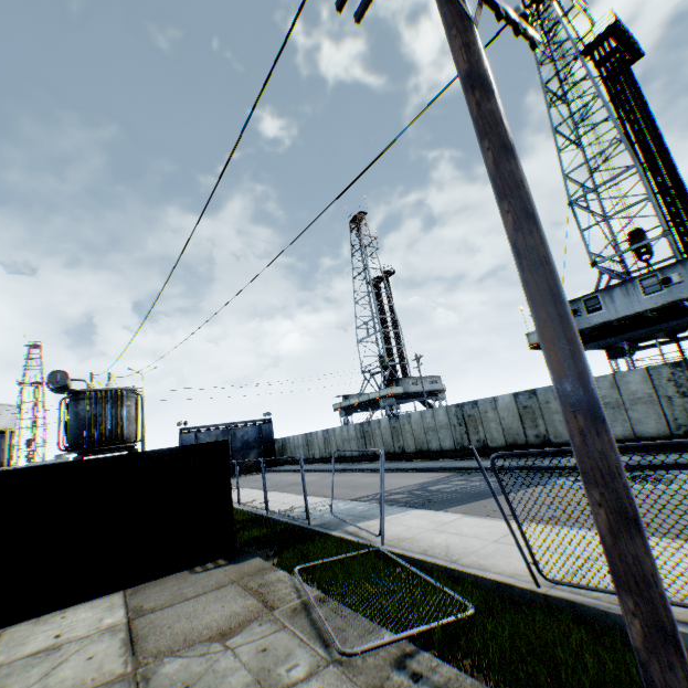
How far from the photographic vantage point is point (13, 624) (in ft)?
23.1

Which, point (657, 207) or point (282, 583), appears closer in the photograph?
point (282, 583)

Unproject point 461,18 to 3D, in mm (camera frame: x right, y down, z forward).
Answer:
(896, -2492, 2706)

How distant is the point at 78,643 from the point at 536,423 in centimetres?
1946

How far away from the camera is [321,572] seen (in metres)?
7.48

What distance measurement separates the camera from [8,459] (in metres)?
42.3

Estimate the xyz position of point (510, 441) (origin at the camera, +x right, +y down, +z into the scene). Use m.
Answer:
(9.34, 5.48, 19.91)

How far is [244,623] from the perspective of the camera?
5.63 meters

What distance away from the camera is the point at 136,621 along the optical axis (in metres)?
6.33

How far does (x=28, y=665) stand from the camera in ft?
17.6

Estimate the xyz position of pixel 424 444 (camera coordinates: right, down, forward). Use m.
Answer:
(5.74, 7.20, 25.27)

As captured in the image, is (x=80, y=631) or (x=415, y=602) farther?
(x=80, y=631)

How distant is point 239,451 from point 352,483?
85.7ft

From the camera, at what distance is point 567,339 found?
2075 mm

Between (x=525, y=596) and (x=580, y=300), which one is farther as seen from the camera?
(x=580, y=300)

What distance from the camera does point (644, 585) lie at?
176 centimetres

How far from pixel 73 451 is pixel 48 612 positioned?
10371 mm

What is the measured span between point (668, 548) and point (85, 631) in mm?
10142

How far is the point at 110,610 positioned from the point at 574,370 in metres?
9.31

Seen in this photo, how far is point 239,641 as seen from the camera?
513cm

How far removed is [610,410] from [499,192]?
17907 millimetres

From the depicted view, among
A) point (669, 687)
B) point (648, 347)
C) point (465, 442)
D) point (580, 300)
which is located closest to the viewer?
point (669, 687)

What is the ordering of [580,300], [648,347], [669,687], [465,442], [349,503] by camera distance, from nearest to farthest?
[669,687] → [349,503] → [580,300] → [465,442] → [648,347]
